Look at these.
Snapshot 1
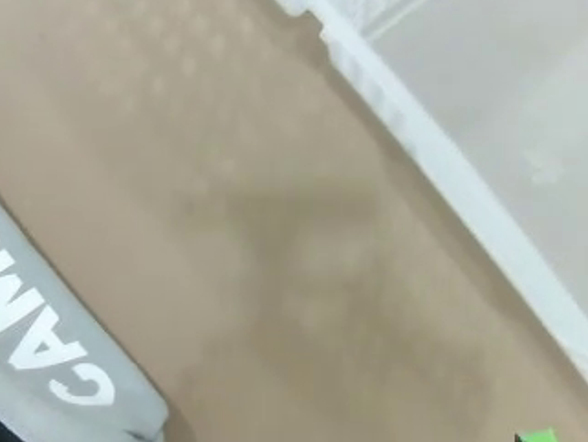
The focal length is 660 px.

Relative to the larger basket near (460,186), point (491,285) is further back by 2.7 inches.
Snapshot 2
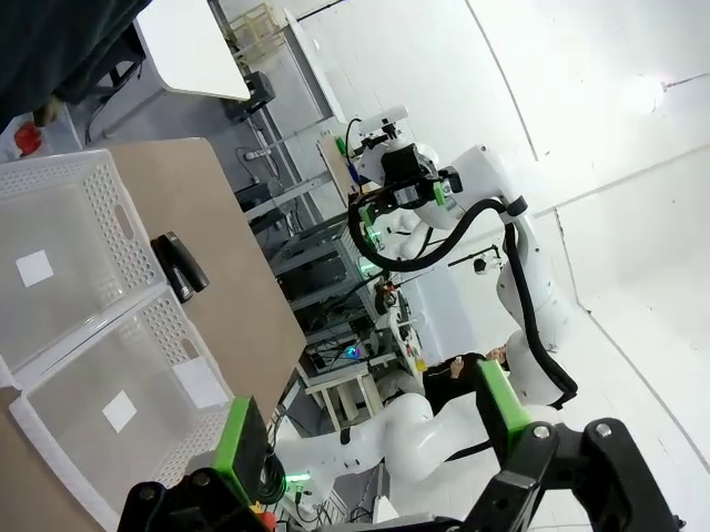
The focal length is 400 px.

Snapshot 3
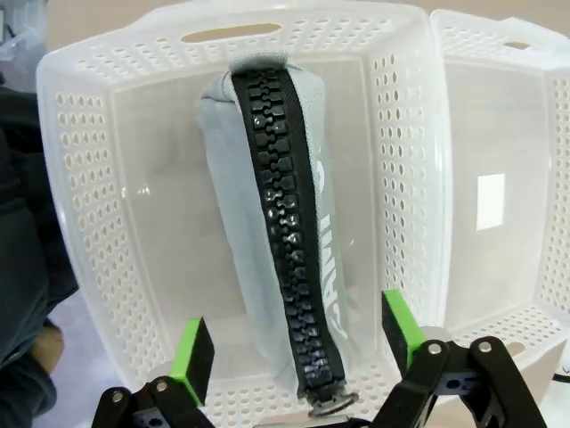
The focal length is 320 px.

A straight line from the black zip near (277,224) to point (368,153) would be 4.8 inches long.
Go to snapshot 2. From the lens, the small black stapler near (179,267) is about 24.6 inches away.
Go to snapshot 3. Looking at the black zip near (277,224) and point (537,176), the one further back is point (537,176).
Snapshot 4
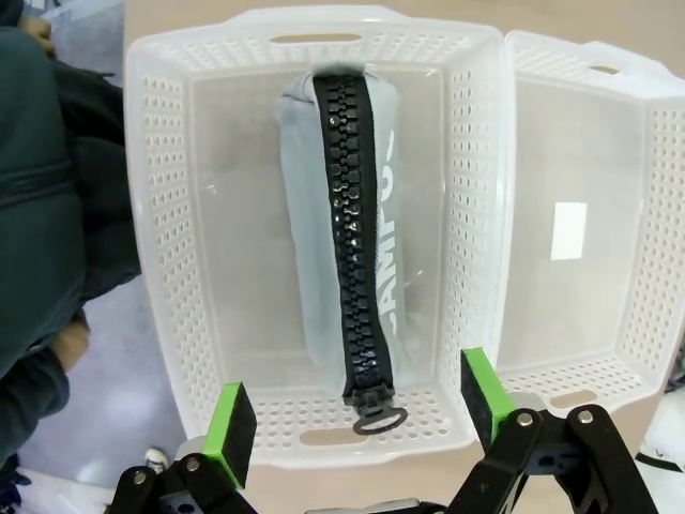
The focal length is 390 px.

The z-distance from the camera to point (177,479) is 3.6 inches.
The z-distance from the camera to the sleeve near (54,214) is 9.9 inches.
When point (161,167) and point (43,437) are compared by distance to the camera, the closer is point (161,167).
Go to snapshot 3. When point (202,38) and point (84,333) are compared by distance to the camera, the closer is point (202,38).
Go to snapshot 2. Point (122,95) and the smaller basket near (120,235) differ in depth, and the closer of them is the smaller basket near (120,235).
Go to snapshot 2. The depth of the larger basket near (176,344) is 21.3 inches.
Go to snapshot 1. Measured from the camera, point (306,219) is 10.8 inches away.
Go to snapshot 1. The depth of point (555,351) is 10.7 inches.
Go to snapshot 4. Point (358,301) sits 7.8 inches from the camera.
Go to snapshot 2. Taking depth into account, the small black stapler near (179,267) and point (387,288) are 84.5 inches apart.
